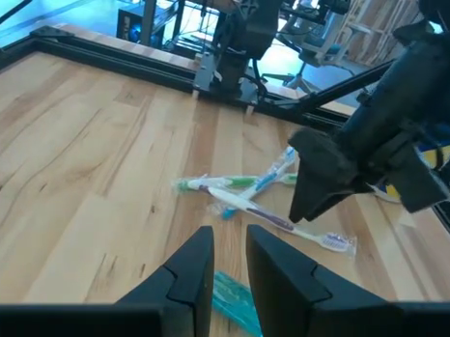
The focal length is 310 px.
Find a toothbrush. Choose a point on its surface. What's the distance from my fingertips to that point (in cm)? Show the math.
Where the fingertips would meet: at (232, 231), depth: about 11.0 cm
Toothbrush: at (331, 240), depth: about 37.6 cm
Forward = object depth - fingertip depth = 37.6 - 11.0 = 26.6 cm
Right of the fingertips: about 14.4 cm
Down from the fingertips: about 5.8 cm
Straight-line distance = sqrt(forward^2 + right^2 + down^2) = sqrt(26.6^2 + 14.4^2 + 5.8^2) = 30.8 cm
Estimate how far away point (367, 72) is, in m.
0.55
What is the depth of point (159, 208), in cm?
34.9
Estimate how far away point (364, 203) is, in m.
0.46
